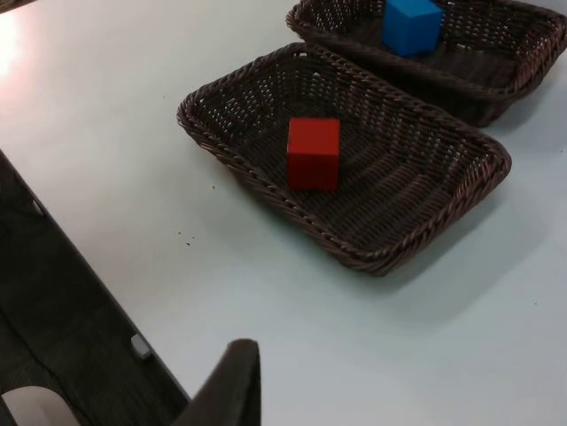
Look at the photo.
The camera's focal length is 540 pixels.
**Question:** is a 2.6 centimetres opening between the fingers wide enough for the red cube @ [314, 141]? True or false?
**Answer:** false

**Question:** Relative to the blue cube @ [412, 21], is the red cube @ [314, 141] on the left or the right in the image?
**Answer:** left

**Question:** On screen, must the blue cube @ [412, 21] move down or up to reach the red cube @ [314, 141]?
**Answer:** down

